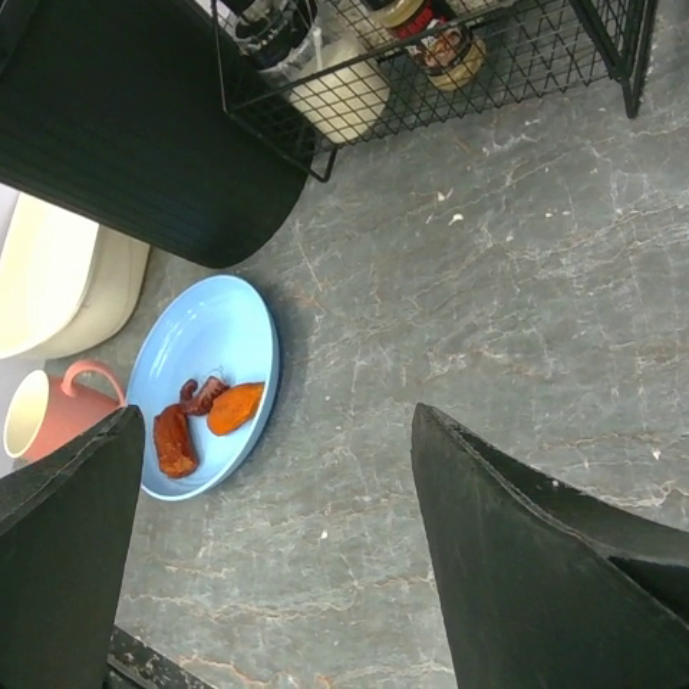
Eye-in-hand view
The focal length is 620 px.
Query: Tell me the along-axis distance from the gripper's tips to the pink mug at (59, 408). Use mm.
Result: Still 225 mm.
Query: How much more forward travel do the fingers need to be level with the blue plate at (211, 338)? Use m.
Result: Approx. 0.286 m.
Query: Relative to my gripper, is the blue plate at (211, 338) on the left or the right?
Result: Going by the photo, left.
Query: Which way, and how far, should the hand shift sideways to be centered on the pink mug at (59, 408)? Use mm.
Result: Estimate: 198 mm to the left.
